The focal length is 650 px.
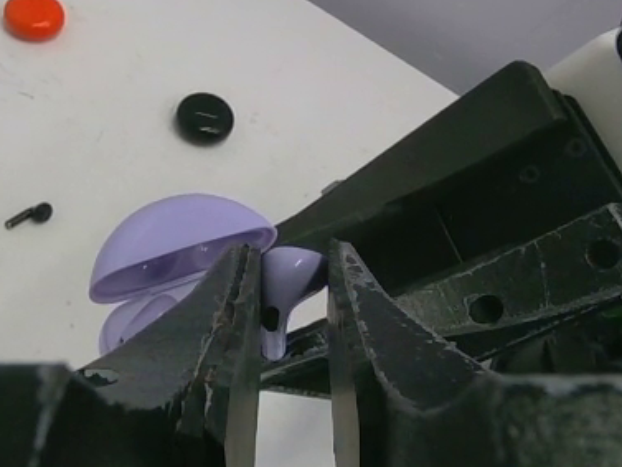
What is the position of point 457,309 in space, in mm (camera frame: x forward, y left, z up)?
(174, -39, -20)

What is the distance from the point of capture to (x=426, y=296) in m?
0.175

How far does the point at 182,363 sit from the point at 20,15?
0.535 meters

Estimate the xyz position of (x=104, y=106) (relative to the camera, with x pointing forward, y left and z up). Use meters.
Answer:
(0.526, 0.171, 0.105)

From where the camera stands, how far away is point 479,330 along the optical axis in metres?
0.173

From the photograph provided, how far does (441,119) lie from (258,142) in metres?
0.385

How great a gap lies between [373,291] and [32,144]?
0.445 m

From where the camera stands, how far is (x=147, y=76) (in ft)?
1.819

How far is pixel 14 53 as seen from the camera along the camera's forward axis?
52.2cm

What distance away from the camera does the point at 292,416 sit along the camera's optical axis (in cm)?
45.3

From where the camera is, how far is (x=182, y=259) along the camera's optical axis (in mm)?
154

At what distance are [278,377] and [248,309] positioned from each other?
71mm

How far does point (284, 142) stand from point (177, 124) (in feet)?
0.311

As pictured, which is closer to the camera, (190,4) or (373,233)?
(373,233)

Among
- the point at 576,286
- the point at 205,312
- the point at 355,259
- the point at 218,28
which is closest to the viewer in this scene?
the point at 205,312

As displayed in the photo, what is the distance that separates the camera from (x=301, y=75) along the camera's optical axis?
614 mm

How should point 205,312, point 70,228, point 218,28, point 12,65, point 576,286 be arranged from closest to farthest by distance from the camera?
point 205,312, point 576,286, point 70,228, point 12,65, point 218,28

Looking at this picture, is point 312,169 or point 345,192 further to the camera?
point 312,169

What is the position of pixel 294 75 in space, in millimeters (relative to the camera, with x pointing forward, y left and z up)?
(612, 16, 152)

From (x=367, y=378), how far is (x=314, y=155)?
502 mm

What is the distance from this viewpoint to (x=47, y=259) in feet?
1.471

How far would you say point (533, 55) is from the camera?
0.647 m

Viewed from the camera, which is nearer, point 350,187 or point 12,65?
point 350,187
